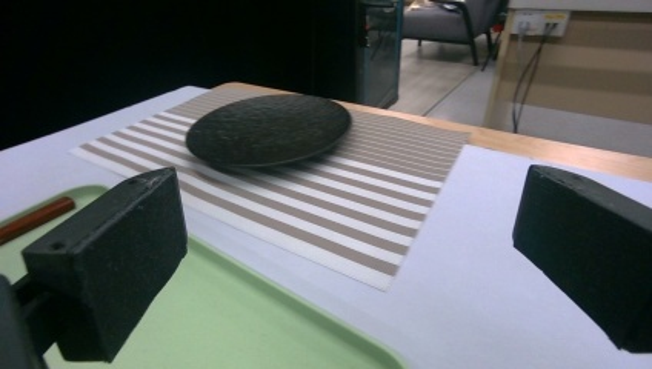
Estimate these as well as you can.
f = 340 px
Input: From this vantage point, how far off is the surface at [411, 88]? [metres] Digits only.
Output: 2.639
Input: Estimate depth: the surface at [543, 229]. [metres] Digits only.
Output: 0.082
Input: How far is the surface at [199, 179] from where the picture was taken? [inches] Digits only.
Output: 14.5
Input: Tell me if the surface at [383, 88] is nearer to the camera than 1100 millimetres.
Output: No
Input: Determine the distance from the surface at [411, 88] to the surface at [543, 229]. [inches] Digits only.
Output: 107.9
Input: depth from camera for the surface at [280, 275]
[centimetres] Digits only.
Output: 25.3
